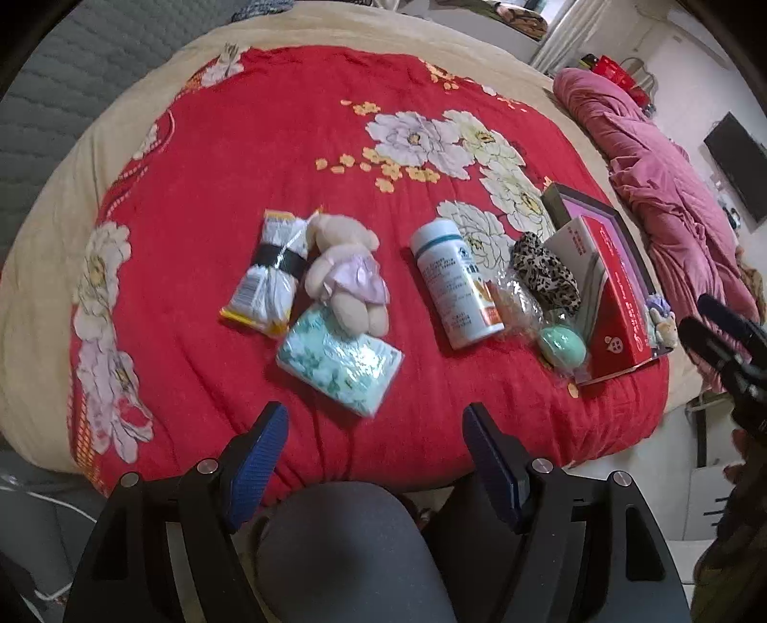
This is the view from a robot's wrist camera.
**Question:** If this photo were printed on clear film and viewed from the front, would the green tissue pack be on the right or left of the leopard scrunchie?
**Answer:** Left.

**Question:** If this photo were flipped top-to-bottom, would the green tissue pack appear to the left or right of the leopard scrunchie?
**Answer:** Left.

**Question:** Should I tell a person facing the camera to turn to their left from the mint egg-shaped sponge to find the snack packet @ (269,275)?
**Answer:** No.

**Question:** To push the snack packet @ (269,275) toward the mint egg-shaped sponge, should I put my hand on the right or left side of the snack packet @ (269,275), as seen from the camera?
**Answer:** Left.

